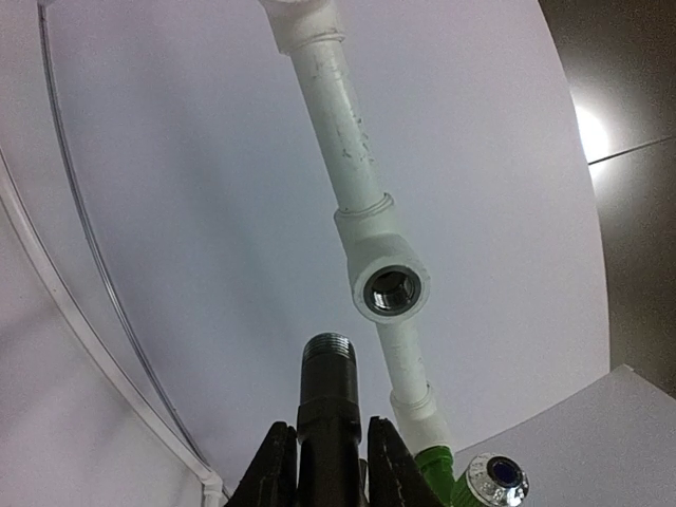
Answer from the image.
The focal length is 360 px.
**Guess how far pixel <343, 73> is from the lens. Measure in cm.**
16.1

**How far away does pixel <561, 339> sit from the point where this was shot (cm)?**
65.8

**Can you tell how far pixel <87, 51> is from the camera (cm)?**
48.1

